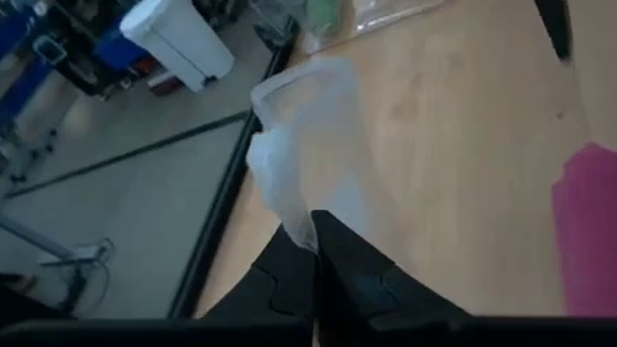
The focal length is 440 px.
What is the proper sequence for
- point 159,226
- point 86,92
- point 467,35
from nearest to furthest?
point 467,35, point 159,226, point 86,92

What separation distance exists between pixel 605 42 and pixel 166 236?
6.400 feet

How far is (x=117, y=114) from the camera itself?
11.581ft

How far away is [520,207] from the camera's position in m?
0.310

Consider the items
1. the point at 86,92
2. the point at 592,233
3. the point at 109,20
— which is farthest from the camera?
the point at 86,92

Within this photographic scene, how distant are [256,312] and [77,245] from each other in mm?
2856

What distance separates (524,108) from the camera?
1.161ft

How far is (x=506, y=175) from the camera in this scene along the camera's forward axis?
0.330 meters

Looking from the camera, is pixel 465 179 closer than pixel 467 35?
Yes

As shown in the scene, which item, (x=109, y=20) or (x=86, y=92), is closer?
(x=109, y=20)

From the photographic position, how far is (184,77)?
2674 millimetres

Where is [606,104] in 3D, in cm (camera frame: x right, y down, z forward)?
(20.8, -4.9, 31.7)

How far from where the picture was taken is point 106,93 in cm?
388.7

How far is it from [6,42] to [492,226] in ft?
17.510

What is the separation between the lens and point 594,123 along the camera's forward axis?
0.315 metres

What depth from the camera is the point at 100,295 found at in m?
2.068

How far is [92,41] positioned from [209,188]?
7.408 ft

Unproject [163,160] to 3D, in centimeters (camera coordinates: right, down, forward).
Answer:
(-86.7, -7.6, 252.8)

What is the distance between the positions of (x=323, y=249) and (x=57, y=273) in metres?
2.867

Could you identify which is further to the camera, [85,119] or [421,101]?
[85,119]

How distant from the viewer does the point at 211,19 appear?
2962 mm

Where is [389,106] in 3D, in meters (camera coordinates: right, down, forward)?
(0.081, -0.068, 0.447)

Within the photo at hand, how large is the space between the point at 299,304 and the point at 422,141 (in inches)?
13.81
